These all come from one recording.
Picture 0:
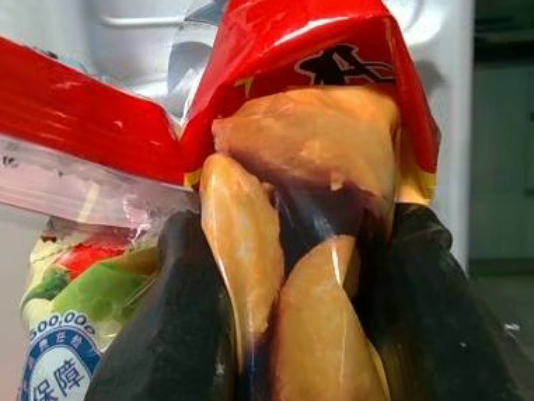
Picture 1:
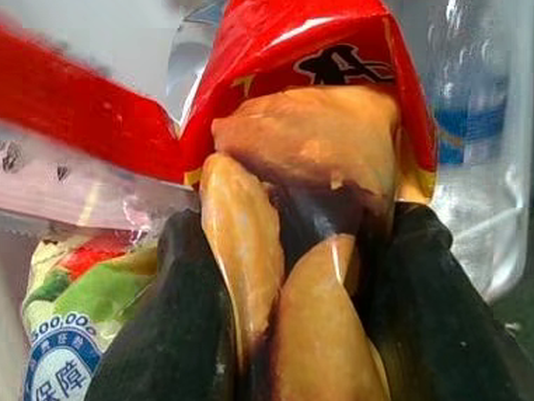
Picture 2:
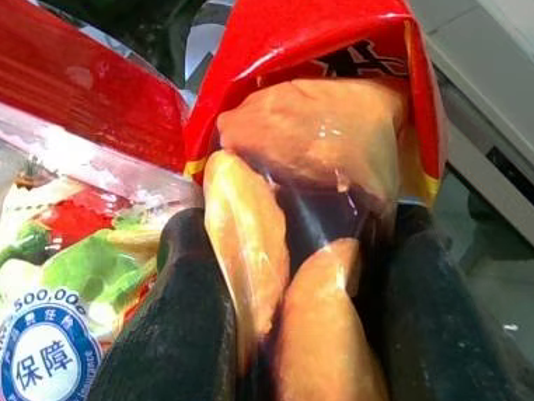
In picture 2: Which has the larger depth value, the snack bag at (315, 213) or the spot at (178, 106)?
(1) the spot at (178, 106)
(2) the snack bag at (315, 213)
(1)
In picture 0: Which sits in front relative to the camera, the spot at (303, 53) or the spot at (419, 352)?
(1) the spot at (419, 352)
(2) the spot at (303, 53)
(1)
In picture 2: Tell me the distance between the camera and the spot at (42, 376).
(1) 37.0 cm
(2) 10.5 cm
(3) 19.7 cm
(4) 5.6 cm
(2)
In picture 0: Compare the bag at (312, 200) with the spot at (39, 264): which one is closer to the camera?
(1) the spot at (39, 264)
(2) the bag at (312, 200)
(2)
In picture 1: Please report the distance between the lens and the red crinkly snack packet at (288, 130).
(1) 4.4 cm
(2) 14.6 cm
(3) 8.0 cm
(3)
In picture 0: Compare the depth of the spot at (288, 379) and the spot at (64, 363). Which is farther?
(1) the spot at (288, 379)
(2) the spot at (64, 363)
(2)
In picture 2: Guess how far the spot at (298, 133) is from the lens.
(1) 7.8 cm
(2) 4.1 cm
(1)
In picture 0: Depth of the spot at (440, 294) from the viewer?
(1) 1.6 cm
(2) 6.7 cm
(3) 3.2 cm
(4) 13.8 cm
(2)
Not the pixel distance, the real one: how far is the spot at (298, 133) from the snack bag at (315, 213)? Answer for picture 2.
1.2 cm
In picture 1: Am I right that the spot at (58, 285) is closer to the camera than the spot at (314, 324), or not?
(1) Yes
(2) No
(2)
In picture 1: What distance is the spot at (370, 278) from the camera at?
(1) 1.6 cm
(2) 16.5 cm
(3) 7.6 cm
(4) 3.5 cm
(3)
